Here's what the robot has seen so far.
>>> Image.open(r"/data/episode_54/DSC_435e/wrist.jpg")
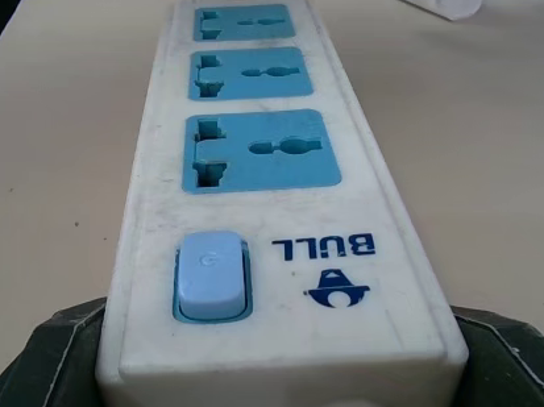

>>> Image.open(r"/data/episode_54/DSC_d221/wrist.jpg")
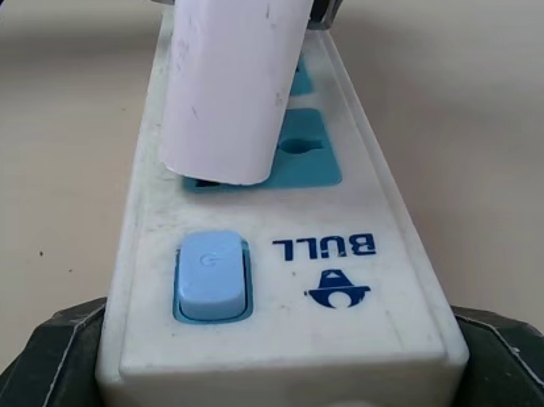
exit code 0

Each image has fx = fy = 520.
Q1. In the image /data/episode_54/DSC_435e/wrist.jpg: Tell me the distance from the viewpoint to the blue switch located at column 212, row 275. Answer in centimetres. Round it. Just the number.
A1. 8

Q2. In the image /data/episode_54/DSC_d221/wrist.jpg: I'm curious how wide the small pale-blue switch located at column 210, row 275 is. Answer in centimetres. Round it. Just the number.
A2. 1

